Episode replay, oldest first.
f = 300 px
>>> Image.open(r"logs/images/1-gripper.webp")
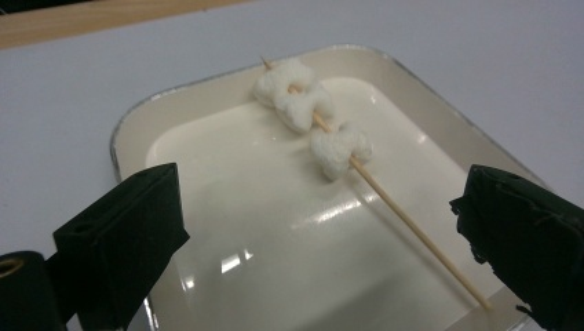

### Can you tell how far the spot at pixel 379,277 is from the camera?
11 cm

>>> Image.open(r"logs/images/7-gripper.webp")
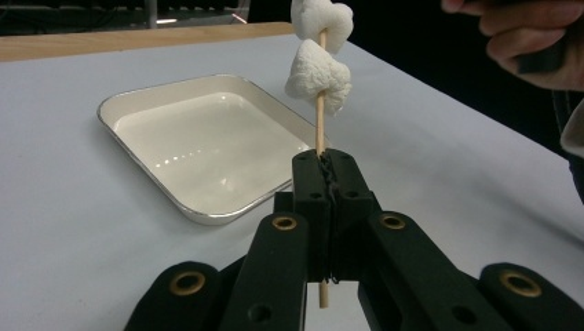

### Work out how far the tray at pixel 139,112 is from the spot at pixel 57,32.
175 cm

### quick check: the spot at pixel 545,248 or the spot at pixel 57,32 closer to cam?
the spot at pixel 545,248

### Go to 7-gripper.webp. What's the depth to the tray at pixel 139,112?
26 cm

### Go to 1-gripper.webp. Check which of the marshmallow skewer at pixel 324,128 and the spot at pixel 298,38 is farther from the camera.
the spot at pixel 298,38

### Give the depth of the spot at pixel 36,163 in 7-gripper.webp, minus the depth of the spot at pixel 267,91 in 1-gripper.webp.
4 cm

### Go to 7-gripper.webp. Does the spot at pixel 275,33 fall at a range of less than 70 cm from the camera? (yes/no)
yes

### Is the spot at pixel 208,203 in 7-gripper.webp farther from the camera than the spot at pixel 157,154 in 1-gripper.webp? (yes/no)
yes

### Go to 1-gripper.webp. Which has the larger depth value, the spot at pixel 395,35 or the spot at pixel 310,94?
the spot at pixel 395,35

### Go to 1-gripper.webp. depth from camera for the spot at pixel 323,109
15 cm

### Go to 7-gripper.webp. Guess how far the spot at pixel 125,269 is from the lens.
16 cm

